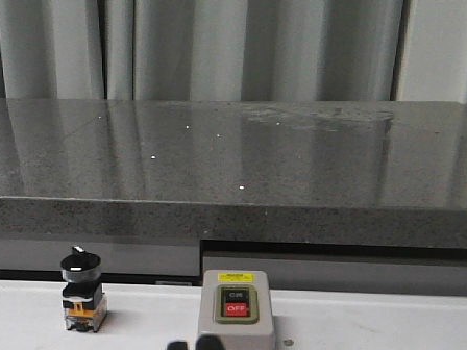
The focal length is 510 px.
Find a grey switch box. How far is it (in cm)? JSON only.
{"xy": [236, 306], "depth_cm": 40.0}
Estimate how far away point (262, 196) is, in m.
0.506
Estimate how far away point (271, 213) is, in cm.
48.6
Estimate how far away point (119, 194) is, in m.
0.517
